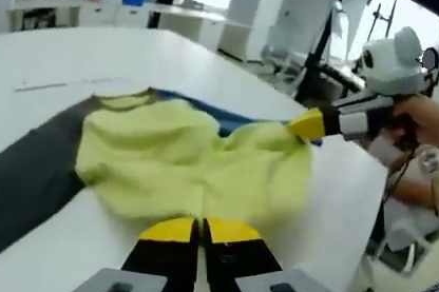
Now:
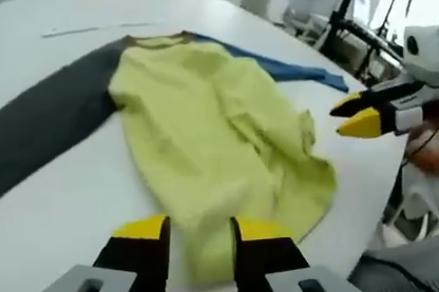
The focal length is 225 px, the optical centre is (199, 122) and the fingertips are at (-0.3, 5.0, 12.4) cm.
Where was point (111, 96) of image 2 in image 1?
[76, 172]
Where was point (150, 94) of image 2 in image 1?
[117, 164]
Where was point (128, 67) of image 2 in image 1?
[92, 136]
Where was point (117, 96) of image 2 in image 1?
[82, 172]
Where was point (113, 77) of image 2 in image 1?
[78, 147]
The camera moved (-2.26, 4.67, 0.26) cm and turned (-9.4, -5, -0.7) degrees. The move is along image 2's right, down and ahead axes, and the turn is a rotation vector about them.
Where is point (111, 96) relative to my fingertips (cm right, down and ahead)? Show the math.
Same point in image 1: (76, 172)
Lens distortion: too large to triangulate
Depth by eye ≈ 25.0 cm
Right of the camera ≈ -10.4 cm
Down from the camera ≈ -3.1 cm
From the fingertips = (right, down, depth) - fingertips = (-10.4, -3.1, 25.0) - (-0.3, 5.0, 12.4) = (-10.1, -8.1, 12.6) cm
Between the fingers? no
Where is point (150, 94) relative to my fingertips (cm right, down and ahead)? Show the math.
Same point in image 1: (117, 164)
Lens distortion: too large to triangulate
Depth by eye ≈ 26.2 cm
Right of the camera ≈ -5.8 cm
Down from the camera ≈ -3.4 cm
From the fingertips = (right, down, depth) - fingertips = (-5.8, -3.4, 26.2) - (-0.3, 5.0, 12.4) = (-5.5, -8.4, 13.8) cm
Between the fingers? no
